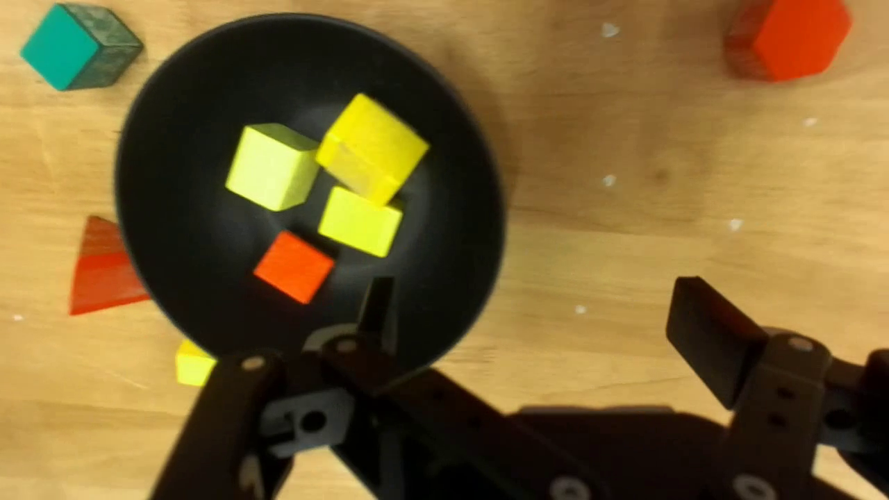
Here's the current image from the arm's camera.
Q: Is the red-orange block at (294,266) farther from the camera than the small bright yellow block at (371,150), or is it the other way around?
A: the red-orange block
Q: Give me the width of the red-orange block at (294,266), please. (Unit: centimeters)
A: approximately 3.3 cm
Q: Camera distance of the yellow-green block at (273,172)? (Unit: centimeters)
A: approximately 24.5 cm
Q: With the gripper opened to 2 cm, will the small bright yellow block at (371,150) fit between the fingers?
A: nope
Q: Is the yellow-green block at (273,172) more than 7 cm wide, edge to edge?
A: nope
